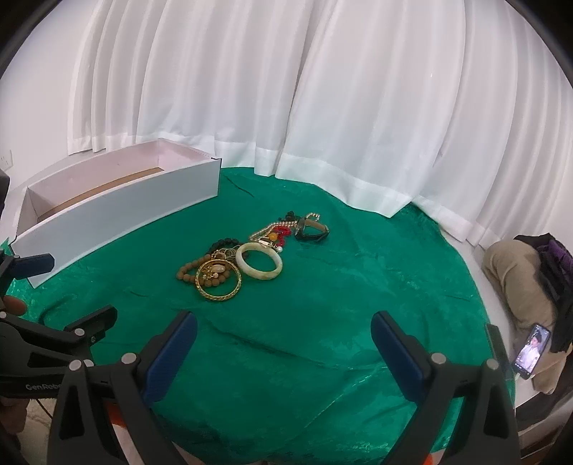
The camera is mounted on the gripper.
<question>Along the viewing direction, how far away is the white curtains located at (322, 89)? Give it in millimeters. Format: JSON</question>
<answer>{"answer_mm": 512}</answer>
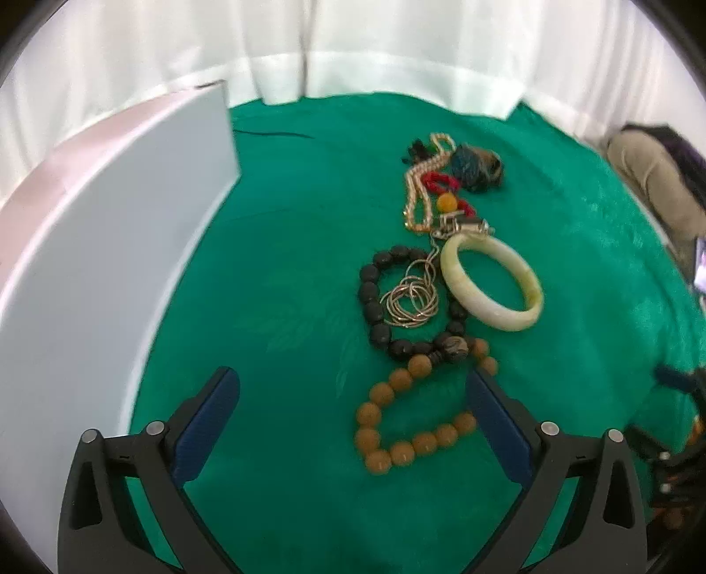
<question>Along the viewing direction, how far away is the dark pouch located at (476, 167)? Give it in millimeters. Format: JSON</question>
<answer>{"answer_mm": 214}</answer>
